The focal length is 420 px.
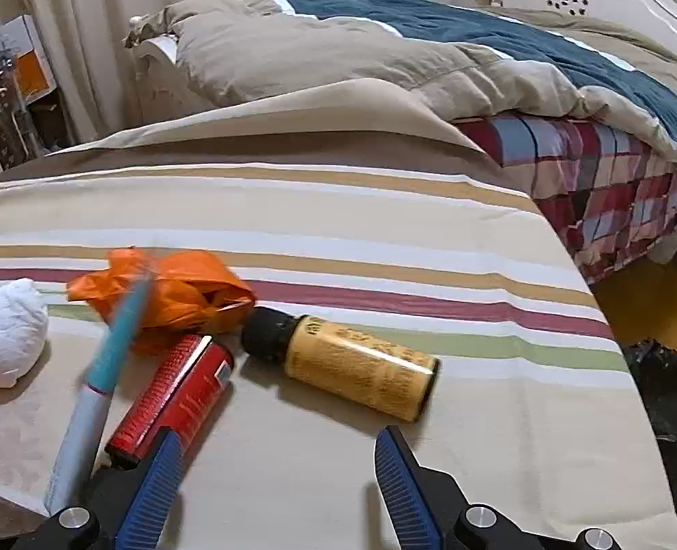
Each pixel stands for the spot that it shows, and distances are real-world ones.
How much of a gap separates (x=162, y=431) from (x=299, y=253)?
12.5cm

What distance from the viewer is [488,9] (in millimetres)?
1842

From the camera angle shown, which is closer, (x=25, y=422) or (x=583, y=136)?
(x=25, y=422)

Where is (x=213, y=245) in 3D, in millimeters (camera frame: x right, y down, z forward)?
(-64, -16, 212)

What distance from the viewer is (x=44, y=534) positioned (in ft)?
0.171

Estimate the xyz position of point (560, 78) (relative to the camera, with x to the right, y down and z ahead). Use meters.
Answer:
(0.308, -0.274, 0.473)

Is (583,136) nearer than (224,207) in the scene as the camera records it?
No

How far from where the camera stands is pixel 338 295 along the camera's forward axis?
188mm

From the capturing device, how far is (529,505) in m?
0.117

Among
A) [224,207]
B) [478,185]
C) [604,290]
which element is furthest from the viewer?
[604,290]

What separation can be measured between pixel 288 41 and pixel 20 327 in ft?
1.440

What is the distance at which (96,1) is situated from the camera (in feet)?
4.177

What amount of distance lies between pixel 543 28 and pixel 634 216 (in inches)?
49.78

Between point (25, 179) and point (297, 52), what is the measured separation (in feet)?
0.985

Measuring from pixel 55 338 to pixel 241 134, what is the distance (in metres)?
0.197

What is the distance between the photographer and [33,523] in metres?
0.096

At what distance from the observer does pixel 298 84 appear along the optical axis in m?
0.378

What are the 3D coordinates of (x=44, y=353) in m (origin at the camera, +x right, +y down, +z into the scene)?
(-0.131, 0.032, 0.153)

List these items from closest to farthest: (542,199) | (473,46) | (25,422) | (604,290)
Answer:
(25,422)
(473,46)
(542,199)
(604,290)

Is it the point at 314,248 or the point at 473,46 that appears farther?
the point at 473,46

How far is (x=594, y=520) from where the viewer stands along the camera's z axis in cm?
11.1

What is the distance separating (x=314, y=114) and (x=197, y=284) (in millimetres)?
182

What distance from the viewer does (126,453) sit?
10.6 centimetres
